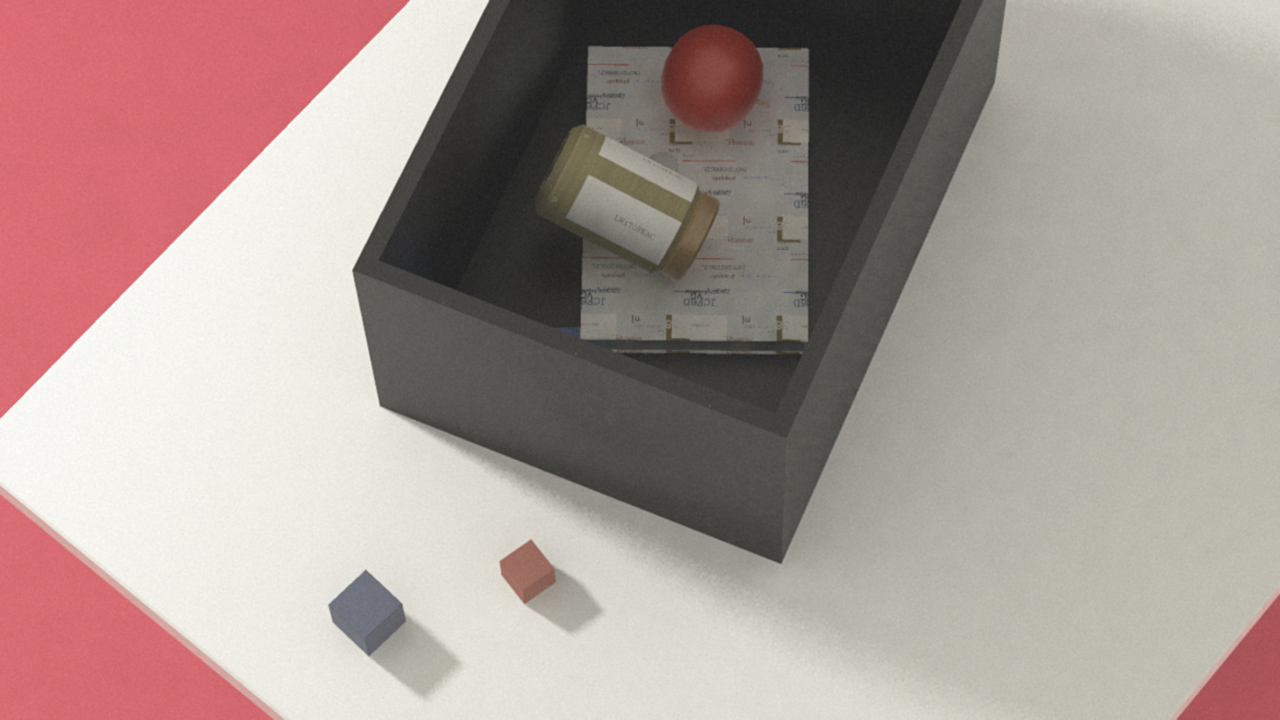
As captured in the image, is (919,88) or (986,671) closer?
(986,671)

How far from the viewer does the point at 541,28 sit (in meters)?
2.64

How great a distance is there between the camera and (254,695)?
2.57 m

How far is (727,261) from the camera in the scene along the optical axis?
8.732 ft

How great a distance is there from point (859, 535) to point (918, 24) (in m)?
0.37

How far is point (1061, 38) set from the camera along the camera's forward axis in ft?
9.05

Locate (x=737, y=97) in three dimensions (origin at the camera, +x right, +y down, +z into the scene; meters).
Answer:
(0.067, -0.181, 2.648)

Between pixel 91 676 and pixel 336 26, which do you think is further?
pixel 336 26

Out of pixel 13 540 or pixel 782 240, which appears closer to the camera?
pixel 782 240

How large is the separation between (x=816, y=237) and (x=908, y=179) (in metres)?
0.21

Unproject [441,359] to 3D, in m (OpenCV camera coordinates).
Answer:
(-0.131, 0.000, 2.523)

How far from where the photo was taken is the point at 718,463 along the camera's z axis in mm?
2482

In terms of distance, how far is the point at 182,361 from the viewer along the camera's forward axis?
2667 millimetres

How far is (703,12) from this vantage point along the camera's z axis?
2.77m

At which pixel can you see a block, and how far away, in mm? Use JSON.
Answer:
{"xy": [527, 571], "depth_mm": 2571}

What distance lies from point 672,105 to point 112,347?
0.42 meters

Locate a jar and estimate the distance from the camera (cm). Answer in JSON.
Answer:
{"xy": [626, 203], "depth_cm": 259.5}

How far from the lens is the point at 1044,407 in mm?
2641

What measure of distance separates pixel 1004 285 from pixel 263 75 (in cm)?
106.4
